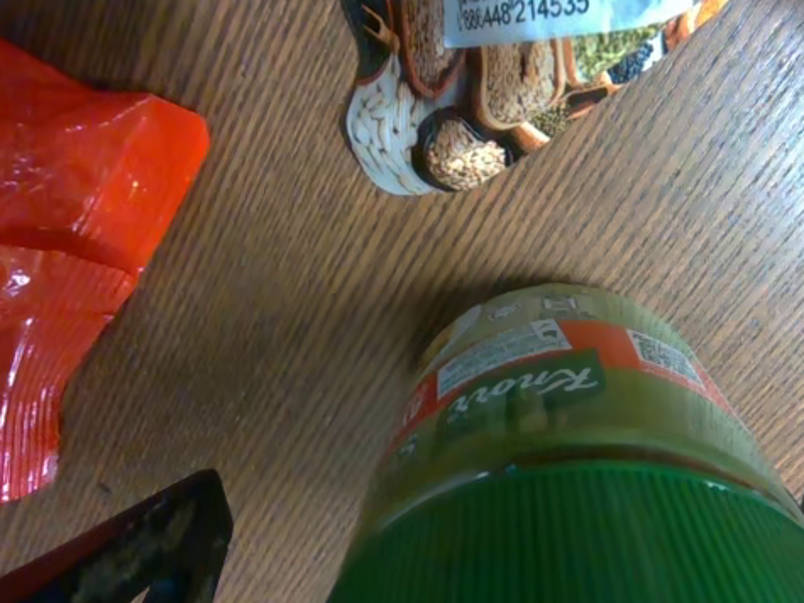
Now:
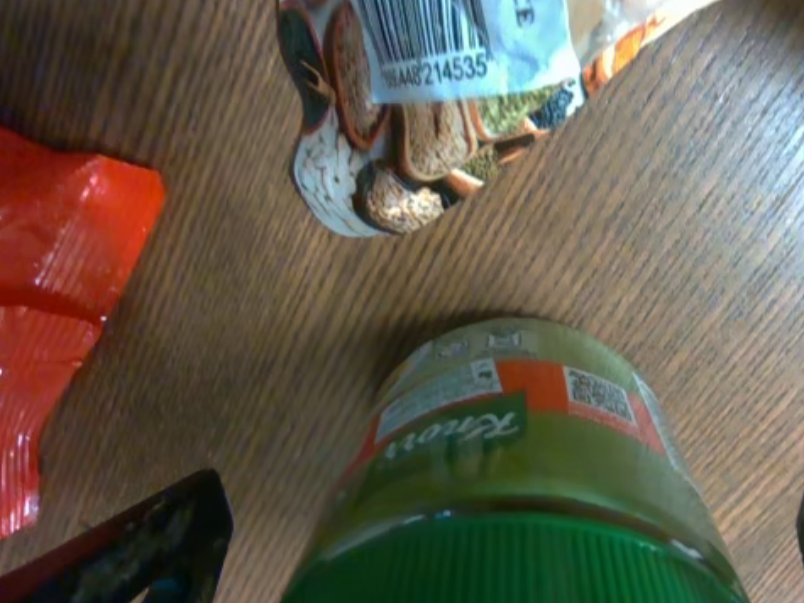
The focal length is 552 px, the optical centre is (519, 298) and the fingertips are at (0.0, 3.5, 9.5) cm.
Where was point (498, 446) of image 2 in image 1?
[580, 398]
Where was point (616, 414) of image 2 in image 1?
[685, 375]
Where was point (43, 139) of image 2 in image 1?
[84, 77]
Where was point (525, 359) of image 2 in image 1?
[587, 321]
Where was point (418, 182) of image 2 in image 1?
[493, 131]
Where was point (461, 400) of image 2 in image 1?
[531, 356]
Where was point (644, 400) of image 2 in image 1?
[700, 368]
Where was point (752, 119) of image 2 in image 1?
out of view
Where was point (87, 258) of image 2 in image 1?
[128, 204]
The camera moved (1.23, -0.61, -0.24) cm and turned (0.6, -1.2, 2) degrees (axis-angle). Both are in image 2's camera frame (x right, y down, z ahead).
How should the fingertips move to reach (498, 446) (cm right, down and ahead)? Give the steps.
Match in image 1: (580, 398)
Lens distortion: small
Without the rotation = (580, 398) rotated by (-0.6, 1.2, -2) degrees = (595, 402)
Parallax in x = 595 - 498 = 97 px
Pixels from centre = 595 - 519 = 76 px
Depth = (focal length * move right - pixels from centre * move ahead) / parallax = (552 * 1.23 - 76 * (-0.24)) / 97 = (678.96 - (-18.24)) / 97 = 697.2 / 97 = 7.2 cm
Right of the camera = (x - centre x) * depth / focal length = (498 - 519) * 7.2 / 552 = -0.3 cm
Down from the camera = (y - centre y) * depth / focal length = (446 - 298) * 7.2 / 552 = 1.9 cm
From the fingertips = (right, down, depth) - fingertips = (-0.3, 1.9, 7.2) - (0.0, 3.5, 9.5) = (-0.3, -1.6, -2.3) cm
If I closed now, would that point be between the fingertips? no
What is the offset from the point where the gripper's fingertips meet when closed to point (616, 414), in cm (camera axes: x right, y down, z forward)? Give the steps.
Match in image 1: (685, 375)
Lens distortion: small
Without the rotation = (685, 375) rotated by (-0.6, 1.2, -2) degrees = (701, 375)
Parallax in x = 701 - 616 = 85 px
Pixels from centre = 701 - 519 = 182 px
Depth = (focal length * move right - pixels from centre * move ahead) / parallax = (552 * 1.23 - 182 * (-0.24)) / 85 = (678.96 - (-43.68)) / 85 = 722.64 / 85 = 8.5 cm
Right of the camera = (x - centre x) * depth / focal length = (616 - 519) * 8.5 / 552 = 1.5 cm
Down from the camera = (y - centre y) * depth / focal length = (414 - 298) * 8.5 / 552 = 1.8 cm
From the fingertips = (right, down, depth) - fingertips = (1.5, 1.8, 8.5) - (0.0, 3.5, 9.5) = (1.5, -1.7, -1.0) cm
If I closed now, would that point be between the fingertips? no
